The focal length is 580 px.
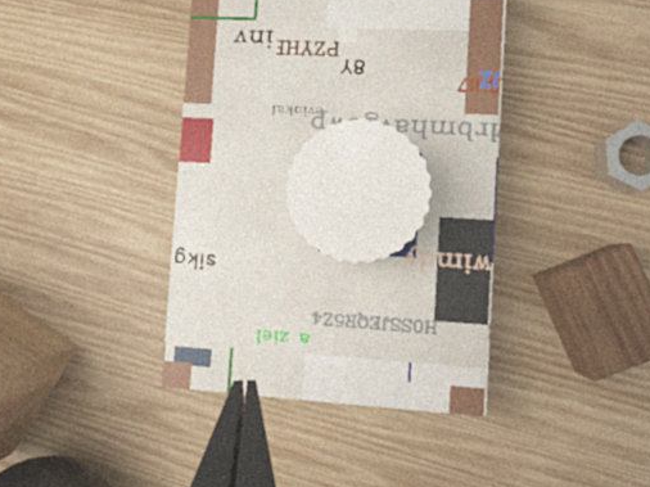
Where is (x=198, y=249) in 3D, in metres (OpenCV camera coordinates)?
(-0.052, 0.003, 0.237)

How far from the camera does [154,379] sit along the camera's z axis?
10.42 inches

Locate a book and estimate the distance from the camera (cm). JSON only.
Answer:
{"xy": [284, 84], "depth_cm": 23.8}

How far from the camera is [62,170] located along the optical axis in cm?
27.1

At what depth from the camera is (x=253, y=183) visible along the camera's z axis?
0.237m

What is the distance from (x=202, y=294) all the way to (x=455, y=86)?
0.436ft

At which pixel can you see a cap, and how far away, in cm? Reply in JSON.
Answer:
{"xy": [357, 190], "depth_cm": 20.4}

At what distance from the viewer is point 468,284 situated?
0.759 ft

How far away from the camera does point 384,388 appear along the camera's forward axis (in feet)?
0.759

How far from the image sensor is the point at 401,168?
0.666ft

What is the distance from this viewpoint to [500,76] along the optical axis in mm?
235

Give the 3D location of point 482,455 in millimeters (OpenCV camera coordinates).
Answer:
(68, 92, 256)

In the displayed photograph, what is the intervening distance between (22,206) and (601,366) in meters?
0.265

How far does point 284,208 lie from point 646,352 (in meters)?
0.152

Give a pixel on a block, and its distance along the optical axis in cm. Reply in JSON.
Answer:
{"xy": [605, 311], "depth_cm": 23.4}

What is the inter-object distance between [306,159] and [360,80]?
2.10 inches

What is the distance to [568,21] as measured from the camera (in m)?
0.262
